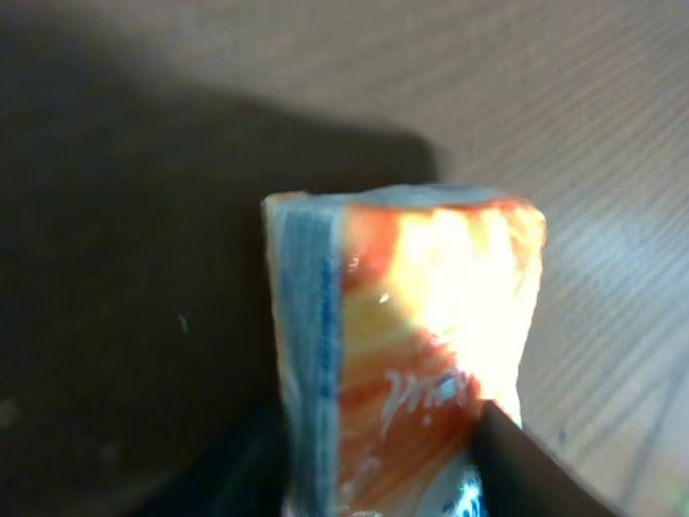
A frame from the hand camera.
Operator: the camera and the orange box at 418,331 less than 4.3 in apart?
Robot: Yes.
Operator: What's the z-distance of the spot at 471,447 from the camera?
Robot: About 3.4 in.
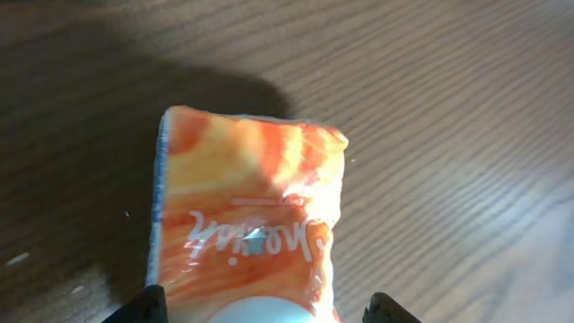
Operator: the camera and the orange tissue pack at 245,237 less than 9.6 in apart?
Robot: Yes.
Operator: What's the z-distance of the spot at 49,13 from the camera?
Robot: About 3.9 in.
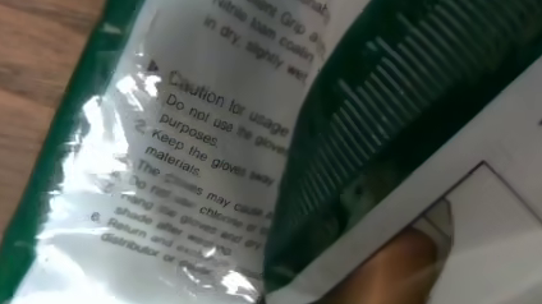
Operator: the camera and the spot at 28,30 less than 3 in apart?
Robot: No.
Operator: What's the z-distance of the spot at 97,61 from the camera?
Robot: About 3.5 in.
